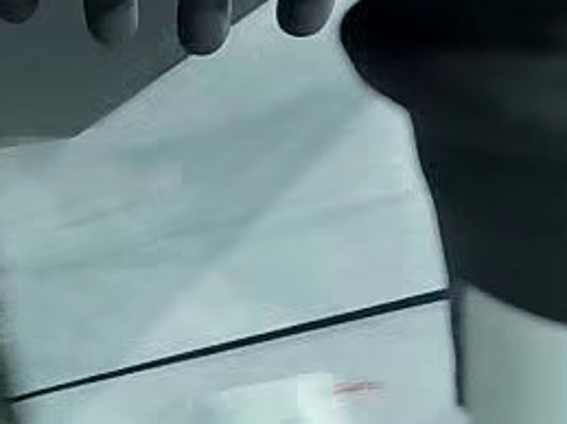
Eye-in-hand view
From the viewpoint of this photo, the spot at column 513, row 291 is 8.7 centimetres away.
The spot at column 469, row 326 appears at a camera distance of 10.0 centimetres.
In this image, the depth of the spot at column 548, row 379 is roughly 9.2 centimetres.
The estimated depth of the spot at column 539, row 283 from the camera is 8.4 centimetres.
